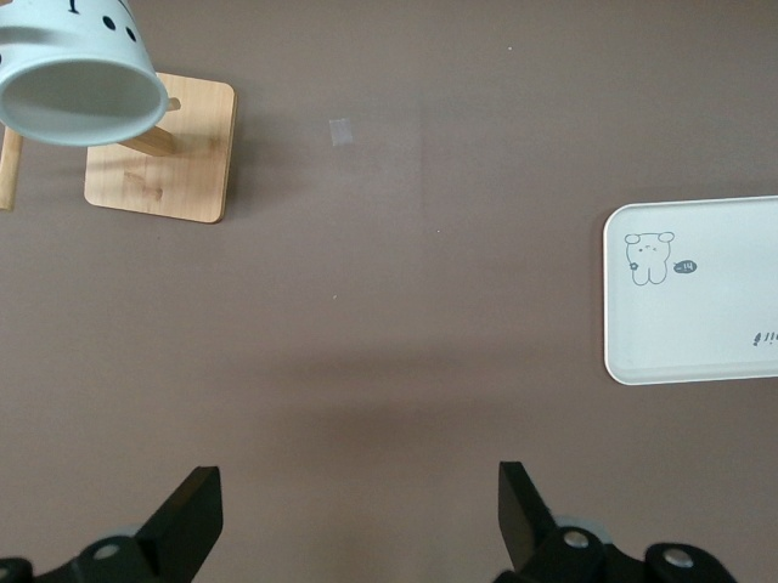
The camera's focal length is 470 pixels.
* **the cup at pixel (63, 96) distance from lens (meters):** 0.321
* **lateral correction for the cup at pixel (63, 96) (meters):** left 0.216
